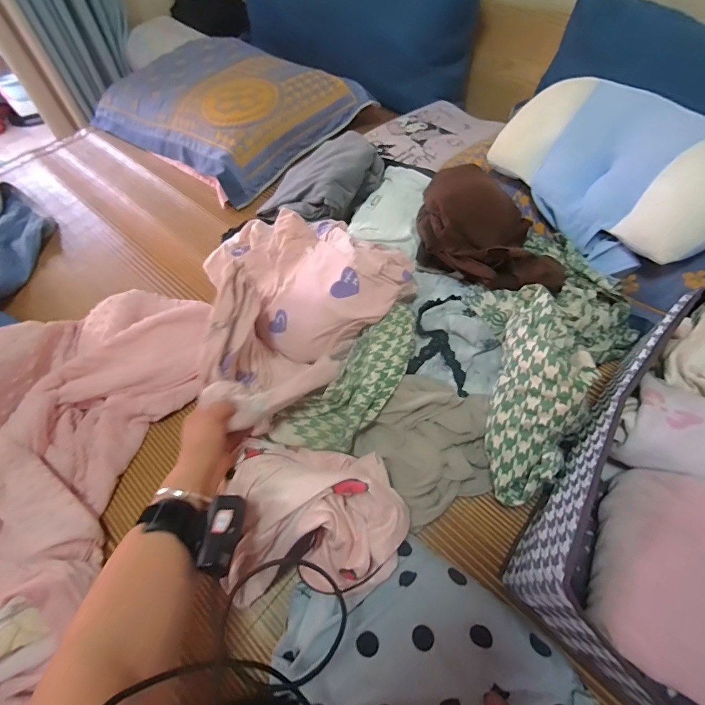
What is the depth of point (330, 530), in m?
0.421
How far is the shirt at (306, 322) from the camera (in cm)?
60.8
